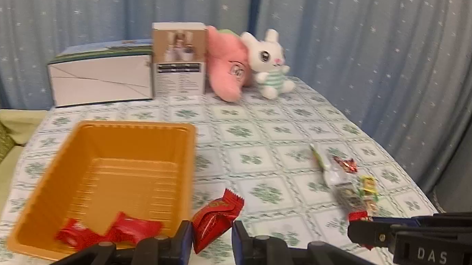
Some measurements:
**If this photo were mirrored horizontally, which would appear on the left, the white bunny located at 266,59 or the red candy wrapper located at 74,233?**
the white bunny

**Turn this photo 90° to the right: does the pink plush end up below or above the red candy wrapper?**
below

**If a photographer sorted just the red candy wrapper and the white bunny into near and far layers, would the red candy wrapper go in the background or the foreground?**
the foreground

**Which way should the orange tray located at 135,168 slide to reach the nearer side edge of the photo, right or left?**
left

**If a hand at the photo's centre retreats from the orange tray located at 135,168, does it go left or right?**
right

